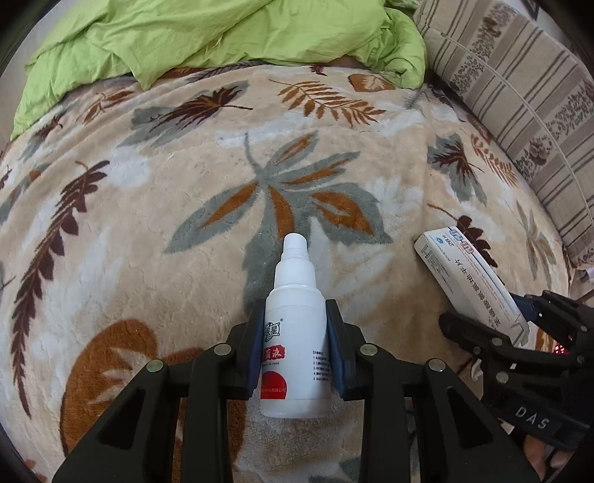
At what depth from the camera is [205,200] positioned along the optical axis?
149mm

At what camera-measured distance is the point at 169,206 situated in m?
0.141

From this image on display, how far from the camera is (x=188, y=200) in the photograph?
14.6cm

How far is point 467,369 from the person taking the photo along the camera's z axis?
0.342ft

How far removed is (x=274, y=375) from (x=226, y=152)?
0.561 ft

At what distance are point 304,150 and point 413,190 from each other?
4.10 inches

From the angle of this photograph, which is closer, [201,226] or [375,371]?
[375,371]

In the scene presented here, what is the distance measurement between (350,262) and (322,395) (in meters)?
0.084

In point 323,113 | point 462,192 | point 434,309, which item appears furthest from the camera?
point 323,113

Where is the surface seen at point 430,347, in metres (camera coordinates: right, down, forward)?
(0.082, 0.061, 0.112)

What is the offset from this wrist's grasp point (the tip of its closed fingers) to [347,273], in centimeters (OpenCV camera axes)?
(3.1, -1.9, 0.4)

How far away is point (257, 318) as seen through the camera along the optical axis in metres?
0.097

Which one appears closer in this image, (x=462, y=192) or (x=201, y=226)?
(x=201, y=226)

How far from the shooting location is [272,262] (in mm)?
133

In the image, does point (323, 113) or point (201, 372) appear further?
point (323, 113)

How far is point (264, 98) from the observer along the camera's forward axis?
0.240 m

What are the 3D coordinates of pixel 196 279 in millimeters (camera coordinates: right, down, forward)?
(-56, 18, 120)

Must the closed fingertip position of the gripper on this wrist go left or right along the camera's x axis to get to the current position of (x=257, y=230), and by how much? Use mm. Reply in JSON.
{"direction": "left", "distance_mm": 24}

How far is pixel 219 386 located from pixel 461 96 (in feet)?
2.367

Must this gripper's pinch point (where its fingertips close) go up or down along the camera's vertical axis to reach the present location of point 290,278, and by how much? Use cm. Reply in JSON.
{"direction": "up", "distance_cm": 2.0}

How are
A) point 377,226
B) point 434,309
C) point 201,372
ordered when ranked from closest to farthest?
point 201,372 → point 434,309 → point 377,226

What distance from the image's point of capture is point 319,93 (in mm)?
270

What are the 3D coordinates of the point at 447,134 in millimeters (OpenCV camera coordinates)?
(252, -187, 282)

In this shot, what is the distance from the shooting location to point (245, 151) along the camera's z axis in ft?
0.593

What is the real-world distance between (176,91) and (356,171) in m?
0.266

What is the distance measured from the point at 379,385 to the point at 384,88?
48.1cm

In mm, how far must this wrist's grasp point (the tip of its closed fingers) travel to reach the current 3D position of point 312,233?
48
